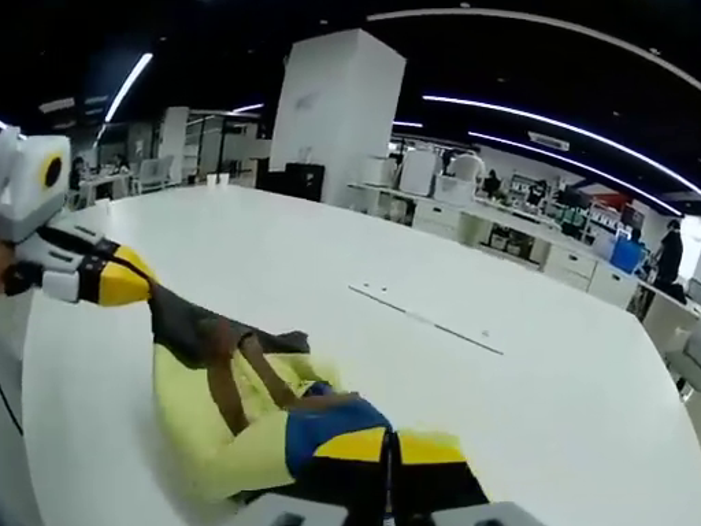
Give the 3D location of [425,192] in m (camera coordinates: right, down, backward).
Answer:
(0.613, -0.604, -2.324)

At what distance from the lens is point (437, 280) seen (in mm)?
619

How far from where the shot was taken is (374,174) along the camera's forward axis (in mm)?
2546

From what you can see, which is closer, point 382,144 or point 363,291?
point 363,291

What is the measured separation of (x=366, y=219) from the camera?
1114 millimetres

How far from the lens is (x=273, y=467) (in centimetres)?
11.1

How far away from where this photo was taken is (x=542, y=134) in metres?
4.40

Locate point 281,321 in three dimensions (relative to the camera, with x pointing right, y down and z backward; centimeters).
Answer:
(-9.9, 8.0, -39.3)

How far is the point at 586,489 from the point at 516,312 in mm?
407

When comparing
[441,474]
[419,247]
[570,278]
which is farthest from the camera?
[570,278]

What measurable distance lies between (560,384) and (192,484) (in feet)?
1.51

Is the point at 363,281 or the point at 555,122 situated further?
the point at 555,122

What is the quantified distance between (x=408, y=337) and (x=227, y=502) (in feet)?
1.03

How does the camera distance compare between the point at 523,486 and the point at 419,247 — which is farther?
the point at 419,247

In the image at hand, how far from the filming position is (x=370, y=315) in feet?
1.45

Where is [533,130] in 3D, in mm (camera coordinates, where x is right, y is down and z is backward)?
(3520, -2806, -4508)

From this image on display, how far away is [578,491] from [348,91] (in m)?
2.98

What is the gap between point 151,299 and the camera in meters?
0.17

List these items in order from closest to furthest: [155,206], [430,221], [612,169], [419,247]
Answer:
[419,247]
[155,206]
[430,221]
[612,169]

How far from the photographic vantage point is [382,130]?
3019mm

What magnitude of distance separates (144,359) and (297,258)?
40.8 cm

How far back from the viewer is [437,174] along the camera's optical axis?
2.27 metres

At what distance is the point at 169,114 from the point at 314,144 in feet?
13.97
